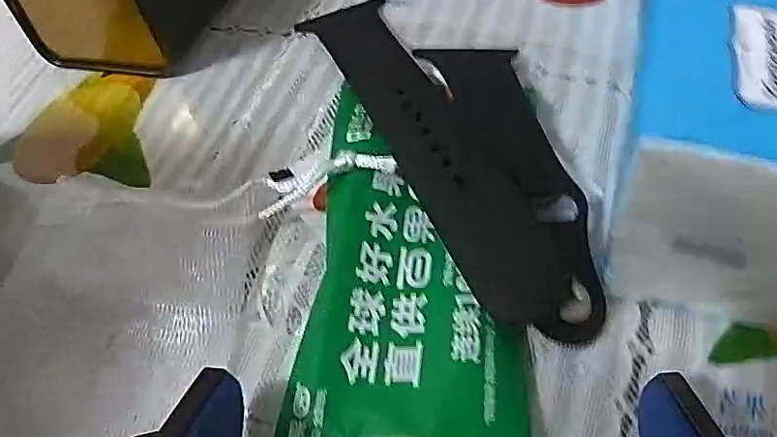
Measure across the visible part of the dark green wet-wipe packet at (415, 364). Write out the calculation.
Real span ~ 4.9 cm
Edge pixels: (300, 346), (527, 382)
Span in the image = sqrt((527 - 300)**2 + (382 - 346)**2) = 230 px
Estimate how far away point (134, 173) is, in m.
0.17
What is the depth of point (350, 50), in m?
0.18
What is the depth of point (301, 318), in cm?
13.7
